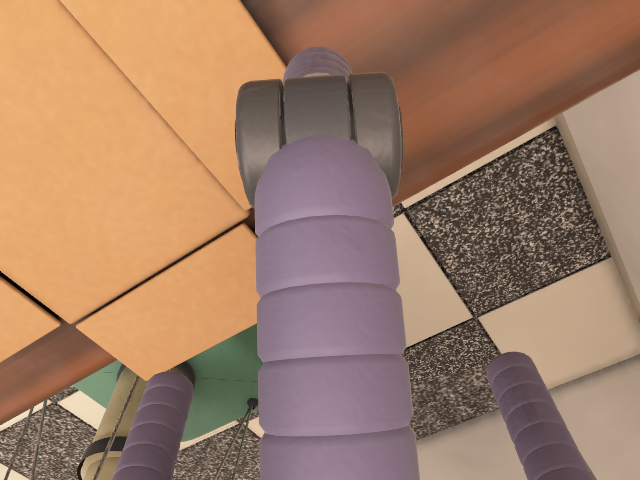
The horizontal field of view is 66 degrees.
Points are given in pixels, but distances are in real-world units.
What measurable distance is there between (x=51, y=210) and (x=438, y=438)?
1.571 meters

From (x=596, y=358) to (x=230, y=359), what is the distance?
103.9cm

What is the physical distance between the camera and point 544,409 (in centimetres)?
12.5

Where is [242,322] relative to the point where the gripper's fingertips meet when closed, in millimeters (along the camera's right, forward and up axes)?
(-50, 163, -34)

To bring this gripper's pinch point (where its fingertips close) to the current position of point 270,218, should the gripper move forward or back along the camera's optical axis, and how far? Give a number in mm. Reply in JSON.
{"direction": "back", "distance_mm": 87}

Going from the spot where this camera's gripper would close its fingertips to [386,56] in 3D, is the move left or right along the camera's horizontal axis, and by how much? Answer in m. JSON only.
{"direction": "right", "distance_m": 0.026}

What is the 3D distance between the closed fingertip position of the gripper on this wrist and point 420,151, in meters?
0.136

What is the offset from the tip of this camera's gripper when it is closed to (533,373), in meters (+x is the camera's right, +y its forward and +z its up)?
(0.055, 0.003, -0.021)

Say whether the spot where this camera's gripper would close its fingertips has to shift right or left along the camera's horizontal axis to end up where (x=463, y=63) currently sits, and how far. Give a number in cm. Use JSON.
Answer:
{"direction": "right", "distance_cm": 6.1}

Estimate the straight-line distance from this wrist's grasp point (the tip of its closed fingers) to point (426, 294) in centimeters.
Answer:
117.8

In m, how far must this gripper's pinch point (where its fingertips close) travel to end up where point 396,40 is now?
0.136

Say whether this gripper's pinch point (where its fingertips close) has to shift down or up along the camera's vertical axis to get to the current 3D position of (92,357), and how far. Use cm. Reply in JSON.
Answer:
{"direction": "down", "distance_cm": 6.1}

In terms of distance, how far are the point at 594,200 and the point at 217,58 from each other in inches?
41.79

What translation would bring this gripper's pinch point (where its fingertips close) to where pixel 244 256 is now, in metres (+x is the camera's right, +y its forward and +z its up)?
(-0.045, 0.136, 0.007)

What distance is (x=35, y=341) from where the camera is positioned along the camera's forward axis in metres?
0.315

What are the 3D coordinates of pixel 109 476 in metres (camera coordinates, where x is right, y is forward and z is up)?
(-0.368, 0.864, -0.414)

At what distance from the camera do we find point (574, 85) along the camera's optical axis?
0.227m

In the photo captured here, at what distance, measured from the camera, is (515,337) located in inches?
53.60

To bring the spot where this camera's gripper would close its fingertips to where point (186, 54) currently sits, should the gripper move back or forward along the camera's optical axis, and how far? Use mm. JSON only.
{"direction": "forward", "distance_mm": 77}

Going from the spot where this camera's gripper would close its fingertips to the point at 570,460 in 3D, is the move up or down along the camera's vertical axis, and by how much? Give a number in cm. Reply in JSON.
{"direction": "down", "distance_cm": 3.5}
